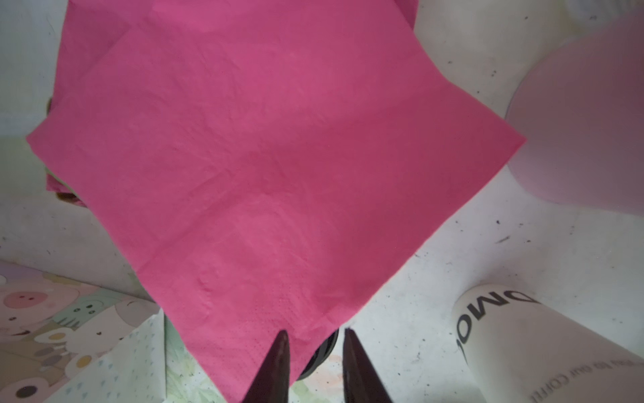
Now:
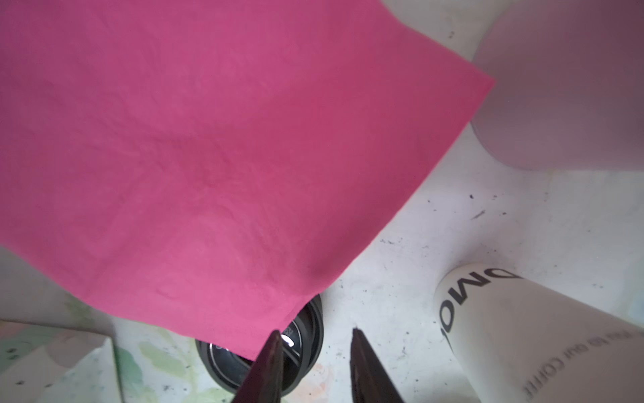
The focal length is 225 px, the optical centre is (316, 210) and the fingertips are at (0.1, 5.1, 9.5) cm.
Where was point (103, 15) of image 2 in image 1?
[200, 47]
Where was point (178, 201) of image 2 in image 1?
[238, 203]
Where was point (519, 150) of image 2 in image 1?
[548, 186]
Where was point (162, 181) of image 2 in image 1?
[227, 185]
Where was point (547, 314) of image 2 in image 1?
[559, 338]
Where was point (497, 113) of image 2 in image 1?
[531, 151]
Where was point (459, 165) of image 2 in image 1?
[489, 192]
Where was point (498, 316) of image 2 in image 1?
[513, 334]
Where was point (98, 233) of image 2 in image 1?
[165, 219]
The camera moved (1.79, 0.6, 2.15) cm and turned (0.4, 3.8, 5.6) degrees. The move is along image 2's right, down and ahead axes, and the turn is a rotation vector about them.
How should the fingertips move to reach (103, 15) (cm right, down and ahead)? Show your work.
Same point in image 1: (200, 47)
Lens distortion: small
Corrected for the turn = (200, 47) rotated by (-0.4, -3.8, -5.6) degrees = (165, 56)
Disparity in x = 165 - 103 = 62 px
Pixels from centre = 165 - 316 = -151 px
Depth = (focal length · move right - pixels from centre · move ahead) / disparity = (225 · 1.79 - (-151) · 2.15) / 62 = (402.75 - (-324.65)) / 62 = 727.4 / 62 = 11.7 cm
Right of the camera ≈ -11.0 cm
Down from the camera ≈ -9.4 cm
From the fingertips = (right, down, depth) - fingertips = (-11.0, -9.4, 11.7) - (0.1, 5.1, 9.5) = (-11.1, -14.5, 2.2) cm
Between the fingers? no
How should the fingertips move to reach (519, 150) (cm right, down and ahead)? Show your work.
Same point in image 1: (548, 186)
Lens distortion: small, but non-square pixels can throw off triangulation
Estimated depth ≈ 13.5 cm
Right of the camera ≈ 12.2 cm
Down from the camera ≈ -3.4 cm
From the fingertips = (right, down, depth) - fingertips = (12.2, -3.4, 13.5) - (0.1, 5.1, 9.5) = (12.1, -8.5, 4.0) cm
Between the fingers? no
